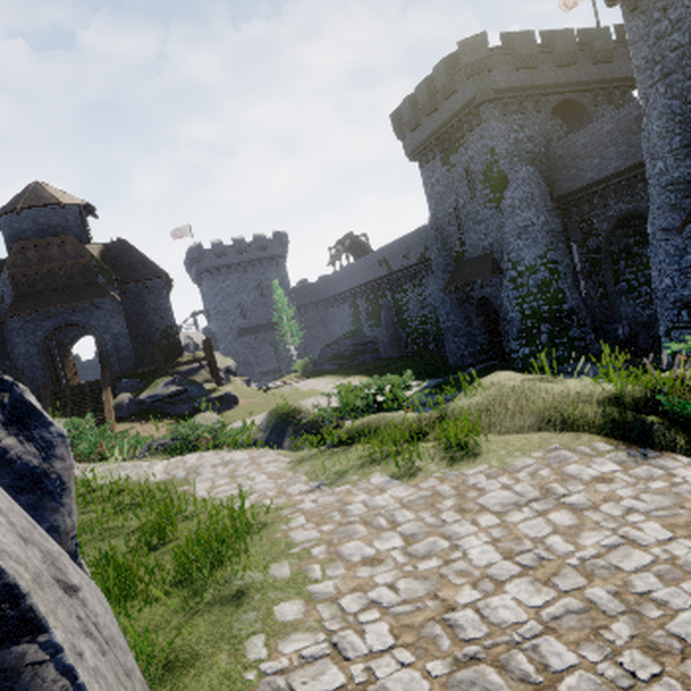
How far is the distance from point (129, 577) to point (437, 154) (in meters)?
35.6

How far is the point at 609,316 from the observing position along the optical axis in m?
31.3

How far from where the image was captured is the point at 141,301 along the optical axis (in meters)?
45.2

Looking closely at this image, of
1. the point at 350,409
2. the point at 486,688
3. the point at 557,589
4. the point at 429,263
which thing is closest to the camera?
the point at 486,688

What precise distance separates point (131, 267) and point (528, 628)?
4411 centimetres

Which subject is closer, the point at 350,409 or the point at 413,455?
the point at 413,455

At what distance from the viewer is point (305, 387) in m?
48.1

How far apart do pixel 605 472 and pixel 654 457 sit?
2.74ft

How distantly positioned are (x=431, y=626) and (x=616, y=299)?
29.2 m

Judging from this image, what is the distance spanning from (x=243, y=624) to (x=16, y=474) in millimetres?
2131

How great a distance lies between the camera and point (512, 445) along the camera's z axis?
8310mm

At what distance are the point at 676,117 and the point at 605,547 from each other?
66.3 feet

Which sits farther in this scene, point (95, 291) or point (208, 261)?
point (208, 261)

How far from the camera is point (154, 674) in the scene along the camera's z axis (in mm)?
4371

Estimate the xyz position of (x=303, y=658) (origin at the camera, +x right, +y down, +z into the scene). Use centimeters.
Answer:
(-27, 228, 472)

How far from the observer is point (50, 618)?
212 cm

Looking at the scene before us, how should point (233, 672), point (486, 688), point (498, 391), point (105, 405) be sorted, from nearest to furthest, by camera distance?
point (486, 688) < point (233, 672) < point (498, 391) < point (105, 405)

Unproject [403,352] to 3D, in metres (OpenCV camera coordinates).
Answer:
(5.93, 0.63, 60.12)

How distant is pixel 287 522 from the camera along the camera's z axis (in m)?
7.59

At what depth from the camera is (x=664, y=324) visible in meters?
22.2

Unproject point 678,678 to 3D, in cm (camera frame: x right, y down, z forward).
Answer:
(216, 215, 383)

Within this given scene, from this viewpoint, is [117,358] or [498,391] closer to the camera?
[498,391]

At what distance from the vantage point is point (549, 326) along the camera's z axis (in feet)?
102
